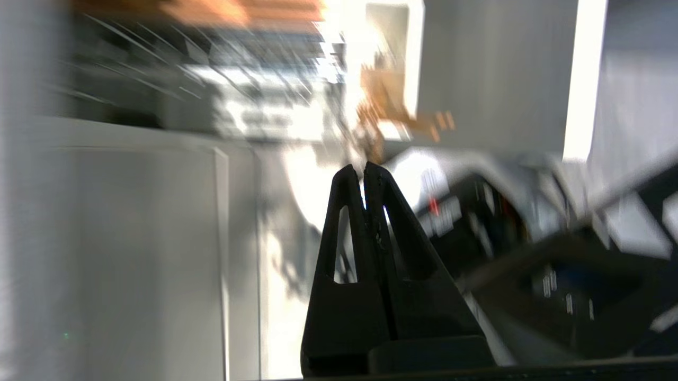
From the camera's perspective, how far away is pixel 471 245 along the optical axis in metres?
0.681

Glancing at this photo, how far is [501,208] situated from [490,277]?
0.258m

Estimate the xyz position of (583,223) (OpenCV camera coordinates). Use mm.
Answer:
(322, 39, 441)

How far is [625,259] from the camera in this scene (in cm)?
33.9

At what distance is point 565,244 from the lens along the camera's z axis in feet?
1.382

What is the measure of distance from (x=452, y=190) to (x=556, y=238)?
0.253m

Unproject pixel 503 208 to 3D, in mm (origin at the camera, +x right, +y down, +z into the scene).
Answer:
(323, 29, 662)

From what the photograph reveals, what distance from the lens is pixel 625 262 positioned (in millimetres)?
337

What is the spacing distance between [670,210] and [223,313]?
2.100 feet

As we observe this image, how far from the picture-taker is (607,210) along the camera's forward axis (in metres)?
0.431

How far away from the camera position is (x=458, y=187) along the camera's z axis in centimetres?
67.7

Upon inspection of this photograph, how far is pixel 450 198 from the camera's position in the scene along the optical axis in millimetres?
681

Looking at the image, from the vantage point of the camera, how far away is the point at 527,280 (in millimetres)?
416

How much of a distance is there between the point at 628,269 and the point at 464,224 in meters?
0.352

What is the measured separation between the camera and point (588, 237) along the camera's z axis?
415mm

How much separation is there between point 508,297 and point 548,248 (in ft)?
0.311

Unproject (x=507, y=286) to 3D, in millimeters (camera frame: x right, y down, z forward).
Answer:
(211, 114, 420)
